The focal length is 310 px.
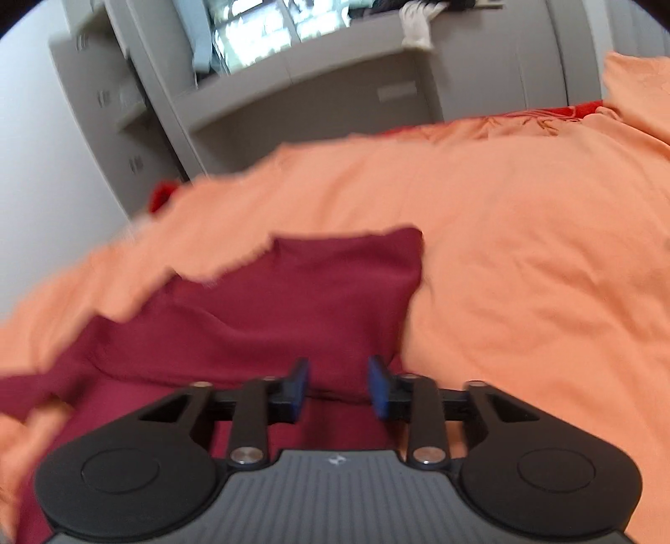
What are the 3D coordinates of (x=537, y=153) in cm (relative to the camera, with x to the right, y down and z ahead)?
(25.9, -17.6, 31.7)

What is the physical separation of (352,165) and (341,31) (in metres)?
1.22

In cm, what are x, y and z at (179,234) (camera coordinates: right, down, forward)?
(-29.9, -10.3, 52.4)

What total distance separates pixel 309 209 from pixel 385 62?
1.82 meters

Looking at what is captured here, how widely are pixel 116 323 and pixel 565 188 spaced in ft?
1.96

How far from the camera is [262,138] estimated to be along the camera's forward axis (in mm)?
2000

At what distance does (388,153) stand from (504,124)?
0.63 m

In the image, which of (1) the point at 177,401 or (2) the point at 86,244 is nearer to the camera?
(1) the point at 177,401

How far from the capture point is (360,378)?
16.7 cm

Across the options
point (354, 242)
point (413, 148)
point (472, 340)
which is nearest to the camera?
point (472, 340)

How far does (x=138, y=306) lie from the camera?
41.3 centimetres

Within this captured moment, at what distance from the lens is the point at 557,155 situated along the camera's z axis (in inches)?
11.37

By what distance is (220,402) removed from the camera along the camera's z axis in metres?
0.08

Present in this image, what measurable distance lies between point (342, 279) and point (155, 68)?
5.993 ft

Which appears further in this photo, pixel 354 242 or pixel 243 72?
pixel 243 72

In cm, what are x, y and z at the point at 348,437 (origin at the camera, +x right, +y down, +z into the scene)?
(0.4, 6.6, 12.8)

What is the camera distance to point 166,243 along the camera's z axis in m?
0.52

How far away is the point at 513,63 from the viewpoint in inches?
42.01

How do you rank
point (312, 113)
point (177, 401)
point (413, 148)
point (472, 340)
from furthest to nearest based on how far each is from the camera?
1. point (312, 113)
2. point (413, 148)
3. point (472, 340)
4. point (177, 401)

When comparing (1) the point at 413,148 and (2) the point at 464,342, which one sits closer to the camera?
(2) the point at 464,342

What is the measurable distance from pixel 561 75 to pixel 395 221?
1696 mm

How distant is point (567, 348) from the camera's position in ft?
0.46

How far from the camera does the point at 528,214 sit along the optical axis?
0.23 m
